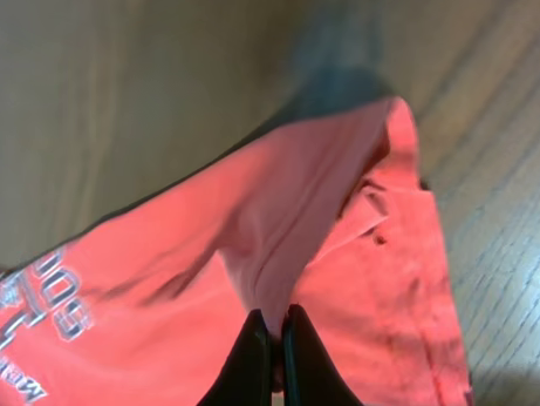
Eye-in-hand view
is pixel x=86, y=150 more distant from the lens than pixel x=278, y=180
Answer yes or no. yes
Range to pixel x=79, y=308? Roughly 14.1 in from the viewpoint.
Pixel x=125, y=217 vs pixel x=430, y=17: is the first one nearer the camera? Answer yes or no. no
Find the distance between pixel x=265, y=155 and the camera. Somewhere near 9.5 in.
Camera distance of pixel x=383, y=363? Close to 8.3 in.
